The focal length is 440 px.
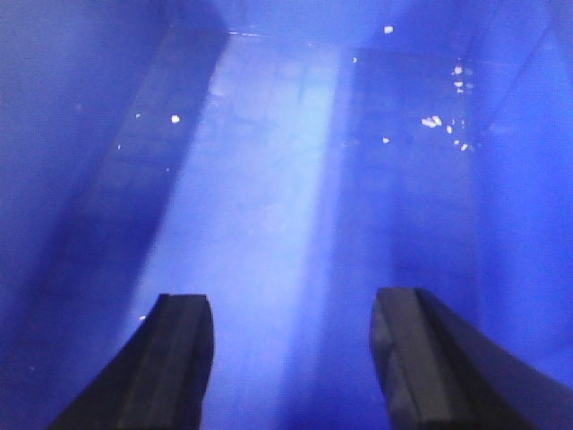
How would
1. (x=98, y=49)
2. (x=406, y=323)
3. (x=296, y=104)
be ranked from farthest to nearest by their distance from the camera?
(x=296, y=104), (x=98, y=49), (x=406, y=323)

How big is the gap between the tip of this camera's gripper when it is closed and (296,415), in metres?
0.185

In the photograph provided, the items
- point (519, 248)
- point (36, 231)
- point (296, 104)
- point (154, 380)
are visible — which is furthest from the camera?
point (296, 104)

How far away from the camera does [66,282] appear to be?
1.041 ft

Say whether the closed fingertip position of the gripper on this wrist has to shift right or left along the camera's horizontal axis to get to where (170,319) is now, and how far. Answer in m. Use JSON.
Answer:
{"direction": "left", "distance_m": 0.025}

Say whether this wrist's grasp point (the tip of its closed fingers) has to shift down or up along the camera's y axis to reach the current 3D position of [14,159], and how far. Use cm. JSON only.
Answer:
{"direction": "up", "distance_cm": 5.4}

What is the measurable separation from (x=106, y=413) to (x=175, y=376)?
0.087 ft

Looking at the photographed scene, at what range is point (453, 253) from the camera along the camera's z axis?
0.334 meters

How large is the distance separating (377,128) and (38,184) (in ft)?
0.897

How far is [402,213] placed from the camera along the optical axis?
1.158 feet

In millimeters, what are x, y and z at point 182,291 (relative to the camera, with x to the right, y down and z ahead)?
(-74, 66, 315)

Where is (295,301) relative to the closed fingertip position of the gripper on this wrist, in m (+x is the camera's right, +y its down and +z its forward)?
(0.005, 0.042, 0.192)

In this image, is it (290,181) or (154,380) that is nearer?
(154,380)

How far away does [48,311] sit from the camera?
12.05 inches

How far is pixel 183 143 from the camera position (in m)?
0.390

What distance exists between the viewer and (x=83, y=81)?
33.5 centimetres

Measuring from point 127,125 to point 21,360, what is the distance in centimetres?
20.4

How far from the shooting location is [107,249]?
0.332 meters

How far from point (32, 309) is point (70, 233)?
0.196 feet

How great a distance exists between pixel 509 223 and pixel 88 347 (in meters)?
0.291

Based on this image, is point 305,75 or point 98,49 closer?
point 98,49

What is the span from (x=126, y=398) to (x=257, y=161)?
0.314m

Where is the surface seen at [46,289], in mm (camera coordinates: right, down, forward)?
(-169, 64, 314)

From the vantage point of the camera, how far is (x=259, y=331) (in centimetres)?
30.0

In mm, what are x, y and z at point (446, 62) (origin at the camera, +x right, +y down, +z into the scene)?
(159, -136, 449)

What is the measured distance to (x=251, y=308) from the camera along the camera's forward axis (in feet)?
1.013

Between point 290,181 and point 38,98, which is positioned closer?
point 38,98
